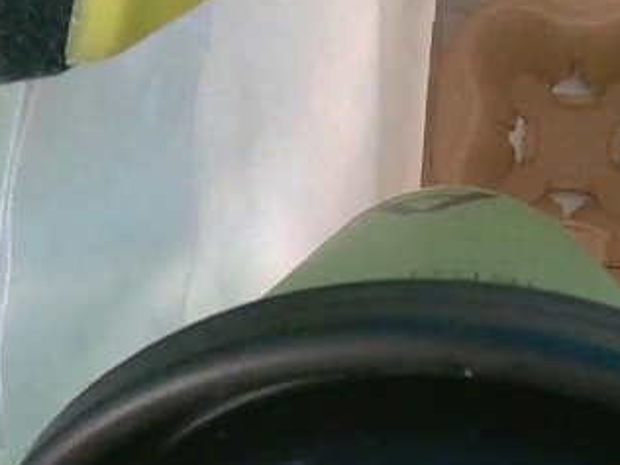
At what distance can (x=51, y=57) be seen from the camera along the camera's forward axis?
0.08 metres

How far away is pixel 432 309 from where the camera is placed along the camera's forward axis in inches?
2.07

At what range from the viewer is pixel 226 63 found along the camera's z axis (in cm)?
15.3

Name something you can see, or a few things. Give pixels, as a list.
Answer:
- takeout coffee (448,263)
- brown cardboard cup tray (575,97)

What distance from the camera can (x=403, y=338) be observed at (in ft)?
0.17

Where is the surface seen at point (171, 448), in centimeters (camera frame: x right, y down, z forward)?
(-1.0, 1.6, 6.0)

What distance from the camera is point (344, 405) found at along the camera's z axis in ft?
0.18

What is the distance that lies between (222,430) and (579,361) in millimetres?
26

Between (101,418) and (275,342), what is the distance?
0.01m

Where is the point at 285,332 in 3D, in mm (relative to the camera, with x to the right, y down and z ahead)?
(-2, 7, 54)

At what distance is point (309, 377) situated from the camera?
0.05 m

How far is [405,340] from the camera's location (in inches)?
2.00

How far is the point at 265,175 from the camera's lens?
16.7 centimetres
